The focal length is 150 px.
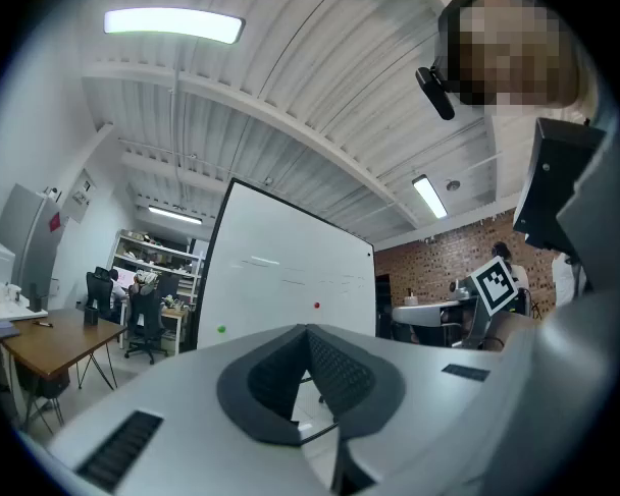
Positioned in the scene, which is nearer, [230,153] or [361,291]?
[361,291]

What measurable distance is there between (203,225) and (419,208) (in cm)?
585.6

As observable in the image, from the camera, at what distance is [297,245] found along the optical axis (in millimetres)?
896

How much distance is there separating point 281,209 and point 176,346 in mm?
3069

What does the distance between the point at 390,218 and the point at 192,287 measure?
5.107 m

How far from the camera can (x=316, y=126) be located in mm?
1642

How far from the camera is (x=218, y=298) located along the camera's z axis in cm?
56.5

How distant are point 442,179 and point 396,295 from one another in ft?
9.264

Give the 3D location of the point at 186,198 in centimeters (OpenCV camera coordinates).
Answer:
(-299.9, -121.1, 302.2)

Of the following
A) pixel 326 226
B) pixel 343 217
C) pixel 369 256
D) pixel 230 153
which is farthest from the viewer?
pixel 343 217

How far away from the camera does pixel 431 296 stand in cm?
291.3

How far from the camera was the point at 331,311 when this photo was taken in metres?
0.957

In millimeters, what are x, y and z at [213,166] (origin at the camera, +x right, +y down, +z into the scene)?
(-1664, -1416, 2213)

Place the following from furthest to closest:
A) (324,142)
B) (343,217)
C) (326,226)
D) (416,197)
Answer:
(343,217), (416,197), (324,142), (326,226)

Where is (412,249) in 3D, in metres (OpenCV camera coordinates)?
(2.611, 0.031, 3.528)

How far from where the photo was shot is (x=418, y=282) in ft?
10.579

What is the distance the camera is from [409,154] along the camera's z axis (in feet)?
6.093

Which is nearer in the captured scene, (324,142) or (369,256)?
(369,256)

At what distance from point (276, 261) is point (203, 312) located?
0.416m

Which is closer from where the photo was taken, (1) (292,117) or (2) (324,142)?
(1) (292,117)

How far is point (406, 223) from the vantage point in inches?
141.02

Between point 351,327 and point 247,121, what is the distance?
248.2 centimetres

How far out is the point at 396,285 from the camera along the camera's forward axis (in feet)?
11.896
